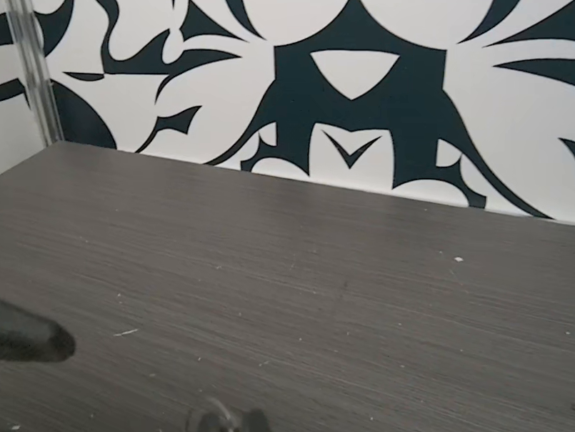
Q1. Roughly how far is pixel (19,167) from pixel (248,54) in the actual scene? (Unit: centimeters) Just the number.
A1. 47.0

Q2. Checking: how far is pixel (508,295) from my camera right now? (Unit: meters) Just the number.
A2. 0.501

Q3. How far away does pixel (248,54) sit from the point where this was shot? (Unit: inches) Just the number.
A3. 26.0

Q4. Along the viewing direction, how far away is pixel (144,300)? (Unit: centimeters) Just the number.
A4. 50.5

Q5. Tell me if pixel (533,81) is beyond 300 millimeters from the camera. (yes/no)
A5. yes

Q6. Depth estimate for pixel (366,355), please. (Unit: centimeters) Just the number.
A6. 44.3

